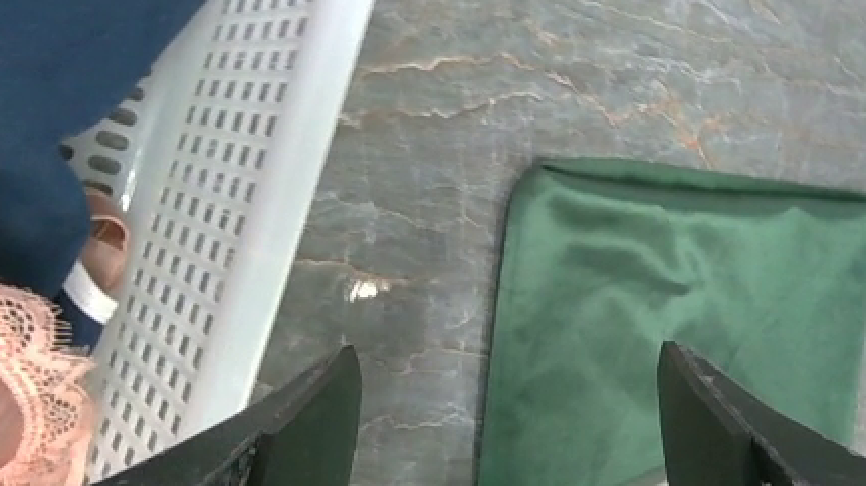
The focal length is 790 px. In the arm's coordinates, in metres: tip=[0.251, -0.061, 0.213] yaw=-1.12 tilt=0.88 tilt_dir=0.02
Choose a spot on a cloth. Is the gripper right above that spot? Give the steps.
Cloth: at (19, 49)
Going straight down, the gripper lands at: (293, 269)
Gap right in the image ≈ -0.090 m
Gap up in the image ≈ 0.077 m
Image right, in the arm's axes = (cos(yaw), sin(yaw)) = (cos(-1.12), sin(-1.12)) = (0.436, -0.900)
Image up, in the arm's axes = (-sin(yaw), cos(yaw)) = (0.900, 0.436)
Move = gap right × image right + gap up × image up = -0.090 × (0.436, -0.900) + 0.077 × (0.900, 0.436) = (0.030, 0.115) m
New position = tip + move = (0.251, -0.061) + (0.030, 0.115) = (0.281, 0.054) m
Length of the move = √(0.030² + 0.115²) = 0.119 m
Lined up (within 0.02 m)? 0.119 ≥ 0.02, so no
